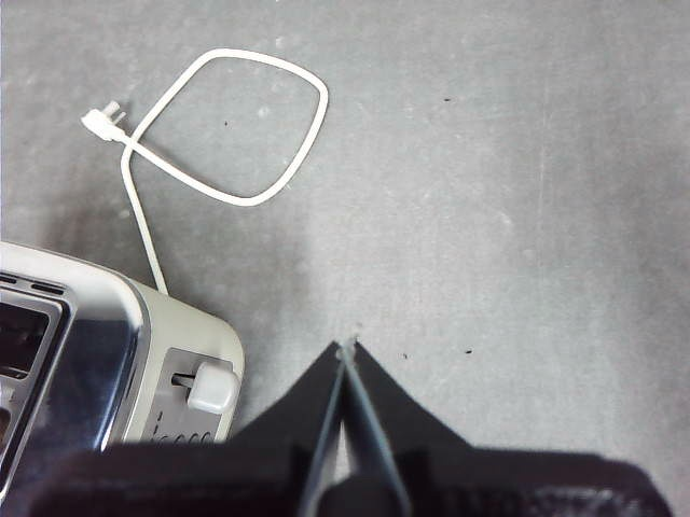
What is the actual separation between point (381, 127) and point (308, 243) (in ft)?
0.45

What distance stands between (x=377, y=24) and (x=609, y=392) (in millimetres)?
419

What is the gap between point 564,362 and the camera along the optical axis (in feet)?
1.31

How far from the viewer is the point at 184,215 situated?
0.48 m

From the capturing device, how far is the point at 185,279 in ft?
1.51

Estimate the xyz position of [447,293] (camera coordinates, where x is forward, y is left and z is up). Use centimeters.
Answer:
(42.8, -8.3, -3.2)

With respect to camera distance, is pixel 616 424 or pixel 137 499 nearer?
pixel 137 499

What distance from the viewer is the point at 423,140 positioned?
0.47 m

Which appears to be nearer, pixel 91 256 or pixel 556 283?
pixel 556 283

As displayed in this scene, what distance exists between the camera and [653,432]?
0.38 meters

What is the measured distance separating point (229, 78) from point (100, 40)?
170 mm

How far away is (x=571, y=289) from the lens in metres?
0.42

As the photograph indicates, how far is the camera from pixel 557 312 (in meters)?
0.41

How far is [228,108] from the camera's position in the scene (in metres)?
0.51

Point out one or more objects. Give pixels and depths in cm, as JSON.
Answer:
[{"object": "pale knob", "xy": [211, 388], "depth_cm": 27.8}]

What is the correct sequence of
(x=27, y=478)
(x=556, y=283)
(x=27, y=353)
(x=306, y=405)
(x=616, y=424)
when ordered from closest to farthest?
(x=306, y=405) < (x=27, y=478) < (x=27, y=353) < (x=616, y=424) < (x=556, y=283)

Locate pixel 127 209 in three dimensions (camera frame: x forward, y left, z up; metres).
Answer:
(0.488, 0.226, 0.048)

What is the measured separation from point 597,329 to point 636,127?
19.4cm
